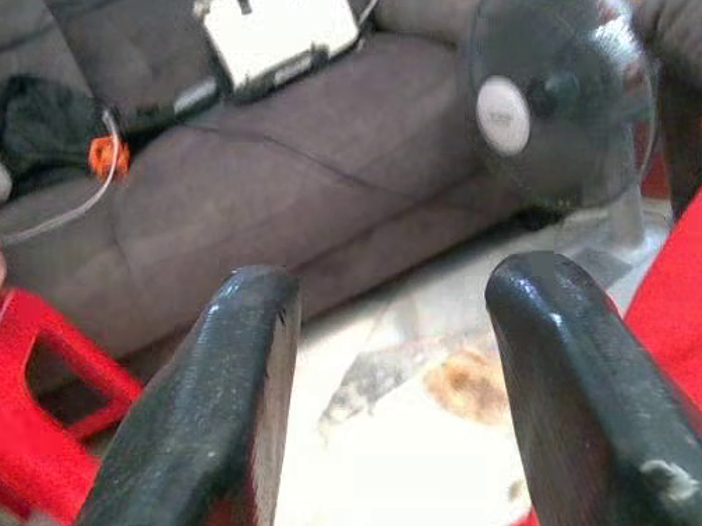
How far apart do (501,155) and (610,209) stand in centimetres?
25.0

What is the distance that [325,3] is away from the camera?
113.9 cm

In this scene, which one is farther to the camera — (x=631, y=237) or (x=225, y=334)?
(x=631, y=237)

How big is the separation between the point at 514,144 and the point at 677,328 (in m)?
0.383

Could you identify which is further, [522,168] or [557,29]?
[522,168]

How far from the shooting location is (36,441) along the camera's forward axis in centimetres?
70.1

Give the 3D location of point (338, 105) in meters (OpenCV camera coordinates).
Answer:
(-0.022, -0.263, 0.939)

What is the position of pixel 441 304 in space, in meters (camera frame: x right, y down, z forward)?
(0.175, 0.081, 1.099)

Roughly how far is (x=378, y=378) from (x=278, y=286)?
37.13 inches

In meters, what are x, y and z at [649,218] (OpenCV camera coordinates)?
(0.529, -0.079, 0.994)

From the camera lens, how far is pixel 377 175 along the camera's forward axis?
3.059 feet

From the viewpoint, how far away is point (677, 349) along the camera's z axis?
1.415 ft

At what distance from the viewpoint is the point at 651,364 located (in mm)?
66

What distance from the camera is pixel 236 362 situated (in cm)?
6.6

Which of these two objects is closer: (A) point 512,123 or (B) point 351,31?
(A) point 512,123

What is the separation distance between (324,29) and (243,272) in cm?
113.9

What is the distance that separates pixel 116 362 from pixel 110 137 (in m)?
0.444

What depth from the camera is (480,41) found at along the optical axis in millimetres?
759

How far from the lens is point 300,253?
3.191 feet

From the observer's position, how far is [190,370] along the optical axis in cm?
6.5

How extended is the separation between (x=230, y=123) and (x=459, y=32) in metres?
0.418

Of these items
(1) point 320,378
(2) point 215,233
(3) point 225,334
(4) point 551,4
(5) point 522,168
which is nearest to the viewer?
(3) point 225,334

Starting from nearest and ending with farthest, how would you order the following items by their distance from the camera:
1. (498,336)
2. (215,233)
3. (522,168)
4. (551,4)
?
(498,336) → (551,4) → (522,168) → (215,233)
